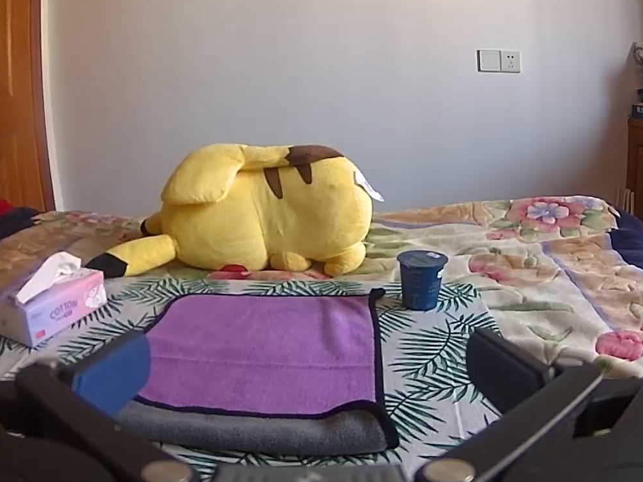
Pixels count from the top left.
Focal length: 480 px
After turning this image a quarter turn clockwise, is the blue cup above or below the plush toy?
Below.

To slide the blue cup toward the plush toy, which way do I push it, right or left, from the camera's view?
Left.

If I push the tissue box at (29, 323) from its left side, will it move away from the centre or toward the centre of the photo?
Toward the centre.

